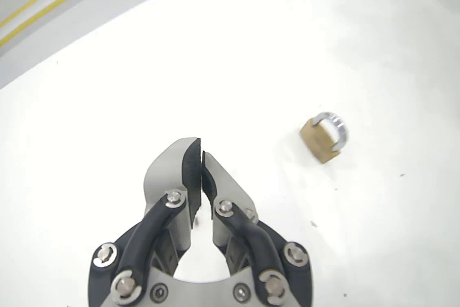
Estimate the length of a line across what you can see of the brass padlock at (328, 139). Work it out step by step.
Actual size ≈ 4.4 cm
Edges: (314, 117), (338, 154)
Size in the image = √((338 − 314)² + (154 − 117)²) = 44 px
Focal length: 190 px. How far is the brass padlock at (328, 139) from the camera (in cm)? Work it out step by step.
Distance = focal length × actual size / size in the image = 190 × 4.4 / 44 = 19.0 cm
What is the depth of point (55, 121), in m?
0.300
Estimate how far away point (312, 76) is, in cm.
24.6
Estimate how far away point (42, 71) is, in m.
0.341
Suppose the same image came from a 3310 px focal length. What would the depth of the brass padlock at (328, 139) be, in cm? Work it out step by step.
Distance = focal length × actual size / size in the image = 3310 × 4.4 / 44 = 331.0 cm
